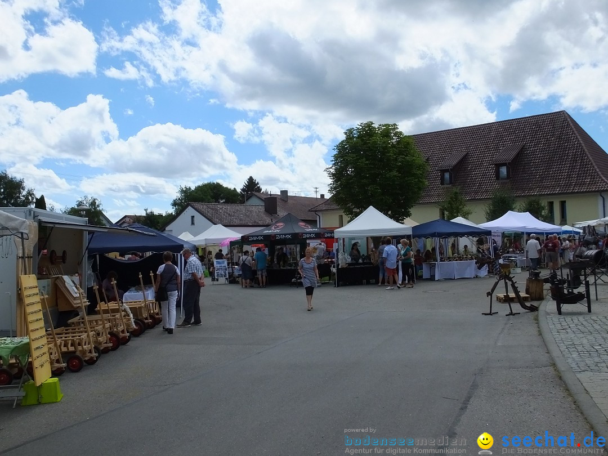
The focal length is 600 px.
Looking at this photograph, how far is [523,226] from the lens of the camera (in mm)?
30312

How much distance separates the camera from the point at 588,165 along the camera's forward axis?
42.3m

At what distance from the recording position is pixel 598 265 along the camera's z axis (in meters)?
15.3

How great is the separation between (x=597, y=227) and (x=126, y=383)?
29.5m

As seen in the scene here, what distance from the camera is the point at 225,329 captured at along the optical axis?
13.3m

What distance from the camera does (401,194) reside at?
36.9 metres

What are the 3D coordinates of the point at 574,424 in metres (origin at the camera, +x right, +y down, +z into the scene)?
(2.50, 1.82, 5.52)

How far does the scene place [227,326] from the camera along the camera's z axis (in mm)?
13727

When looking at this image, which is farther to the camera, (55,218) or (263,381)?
(55,218)

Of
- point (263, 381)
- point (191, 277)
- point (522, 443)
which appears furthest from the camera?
point (191, 277)

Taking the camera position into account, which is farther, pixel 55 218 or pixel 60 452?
pixel 55 218

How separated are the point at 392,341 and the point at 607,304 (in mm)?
6705

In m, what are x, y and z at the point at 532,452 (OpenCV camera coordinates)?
(1.86, 1.83, 4.86)

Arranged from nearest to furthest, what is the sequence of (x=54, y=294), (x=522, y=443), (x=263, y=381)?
(x=522, y=443)
(x=263, y=381)
(x=54, y=294)

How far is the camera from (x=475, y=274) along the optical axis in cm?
2589

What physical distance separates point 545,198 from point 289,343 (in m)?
37.4

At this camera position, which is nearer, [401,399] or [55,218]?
[401,399]

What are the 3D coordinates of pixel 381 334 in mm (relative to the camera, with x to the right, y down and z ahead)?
(1466, 2020, 11297)

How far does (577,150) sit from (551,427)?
42.5 m

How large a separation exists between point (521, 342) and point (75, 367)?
7.24 m

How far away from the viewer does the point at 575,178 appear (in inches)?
1665

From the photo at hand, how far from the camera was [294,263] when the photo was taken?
2686 centimetres

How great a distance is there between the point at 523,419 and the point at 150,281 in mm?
13730
